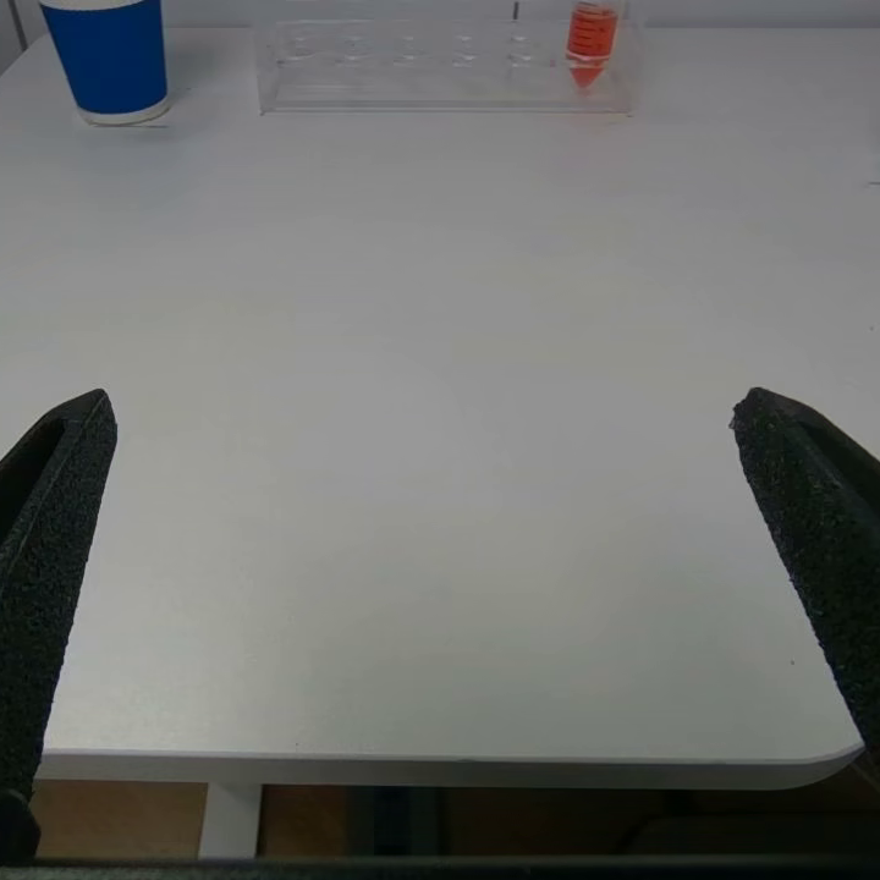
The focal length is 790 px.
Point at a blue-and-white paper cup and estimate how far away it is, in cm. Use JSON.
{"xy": [121, 59], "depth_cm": 47.9}
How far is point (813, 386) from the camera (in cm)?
31.6
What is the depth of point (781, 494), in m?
0.107
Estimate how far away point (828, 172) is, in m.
0.455
